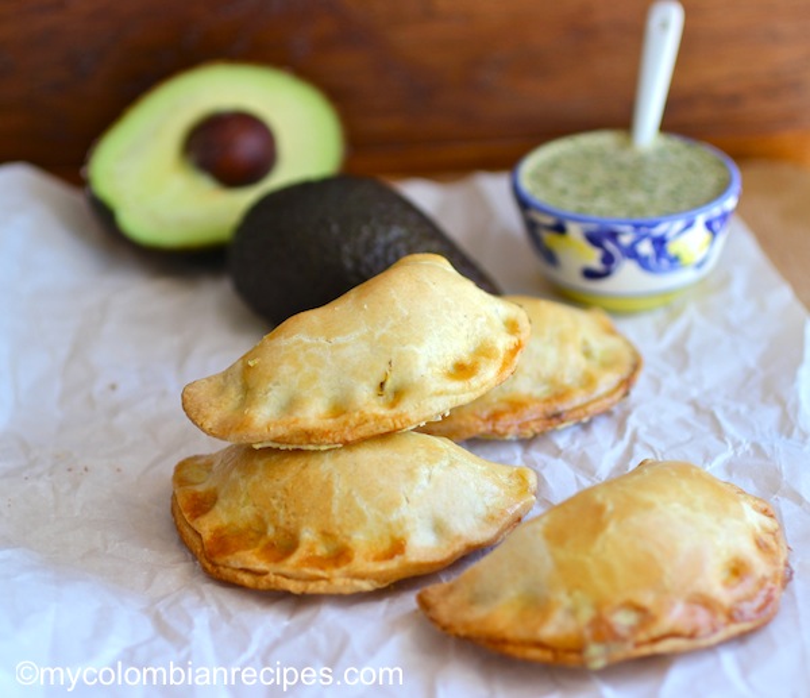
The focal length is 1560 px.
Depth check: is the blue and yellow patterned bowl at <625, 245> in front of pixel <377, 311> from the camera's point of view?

no

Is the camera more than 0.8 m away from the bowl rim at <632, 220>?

no

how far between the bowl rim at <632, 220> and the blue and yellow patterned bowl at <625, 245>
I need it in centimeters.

The distance is about 1.0 cm.

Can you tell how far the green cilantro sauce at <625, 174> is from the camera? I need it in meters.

0.643 m.

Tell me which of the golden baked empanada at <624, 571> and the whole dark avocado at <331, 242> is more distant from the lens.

The whole dark avocado, I'd say.

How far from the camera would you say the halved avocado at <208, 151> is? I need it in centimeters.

Roughly 66.5 cm from the viewpoint.

